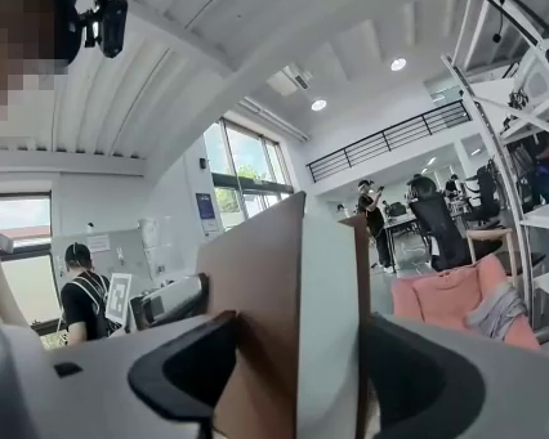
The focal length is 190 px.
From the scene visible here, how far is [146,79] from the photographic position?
132.4 centimetres

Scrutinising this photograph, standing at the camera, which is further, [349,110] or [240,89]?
[349,110]

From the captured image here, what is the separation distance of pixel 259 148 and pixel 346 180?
318.1 centimetres

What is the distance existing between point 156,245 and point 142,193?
2.853ft

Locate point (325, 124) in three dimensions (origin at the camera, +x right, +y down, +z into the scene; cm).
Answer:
(185.2, -360.1, 669.2)

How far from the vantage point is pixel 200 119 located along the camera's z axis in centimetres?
176.5

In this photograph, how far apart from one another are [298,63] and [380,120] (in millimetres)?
3348

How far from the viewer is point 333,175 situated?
267.71 inches

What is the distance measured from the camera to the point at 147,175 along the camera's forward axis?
247.4 centimetres

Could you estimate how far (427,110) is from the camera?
4700 millimetres

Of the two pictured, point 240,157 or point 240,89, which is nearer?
point 240,89

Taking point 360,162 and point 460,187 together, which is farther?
point 360,162

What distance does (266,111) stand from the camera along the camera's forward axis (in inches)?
210.16

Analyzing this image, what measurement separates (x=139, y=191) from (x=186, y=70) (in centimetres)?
173.6

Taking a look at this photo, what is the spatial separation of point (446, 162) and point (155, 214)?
313.54 inches

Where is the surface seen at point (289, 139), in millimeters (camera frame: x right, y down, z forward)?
(505, -2931, 6803)

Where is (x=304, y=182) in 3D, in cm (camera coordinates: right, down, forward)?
(105.6, -132.6, 671.4)

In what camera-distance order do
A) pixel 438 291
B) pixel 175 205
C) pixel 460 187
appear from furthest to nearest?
pixel 460 187 → pixel 175 205 → pixel 438 291

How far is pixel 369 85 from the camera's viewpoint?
5.547 metres

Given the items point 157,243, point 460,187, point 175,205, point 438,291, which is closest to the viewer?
point 438,291

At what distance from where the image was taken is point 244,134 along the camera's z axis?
17.797 feet

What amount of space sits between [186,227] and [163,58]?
2214 millimetres

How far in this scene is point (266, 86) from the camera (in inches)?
200.81
